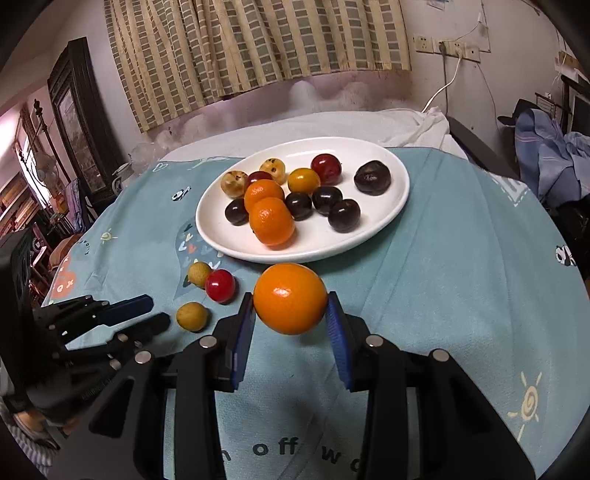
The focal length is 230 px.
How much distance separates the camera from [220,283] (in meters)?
0.192

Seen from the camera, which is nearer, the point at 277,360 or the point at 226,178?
the point at 277,360

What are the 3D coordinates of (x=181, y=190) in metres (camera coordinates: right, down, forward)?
(-0.214, -0.098, 0.396)

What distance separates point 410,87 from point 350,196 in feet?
2.988

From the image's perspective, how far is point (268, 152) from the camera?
351 millimetres

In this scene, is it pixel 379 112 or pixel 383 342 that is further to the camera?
pixel 379 112

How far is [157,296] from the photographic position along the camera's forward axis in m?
0.220

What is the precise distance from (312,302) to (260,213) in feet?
0.380

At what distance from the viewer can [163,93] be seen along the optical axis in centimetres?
87.9

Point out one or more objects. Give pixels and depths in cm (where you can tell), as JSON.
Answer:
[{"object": "plate", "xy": [387, 207]}, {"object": "cloth", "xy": [443, 295], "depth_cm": 13.5}]

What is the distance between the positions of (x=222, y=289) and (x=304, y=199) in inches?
4.79

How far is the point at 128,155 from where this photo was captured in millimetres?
1285

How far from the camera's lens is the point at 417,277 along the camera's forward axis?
155mm

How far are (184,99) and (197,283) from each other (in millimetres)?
1158

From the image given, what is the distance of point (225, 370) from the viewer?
0.218 feet

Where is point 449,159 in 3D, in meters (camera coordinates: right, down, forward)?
(0.216, -0.112, 0.242)

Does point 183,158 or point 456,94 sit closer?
point 183,158

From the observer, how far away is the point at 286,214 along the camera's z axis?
0.665 ft
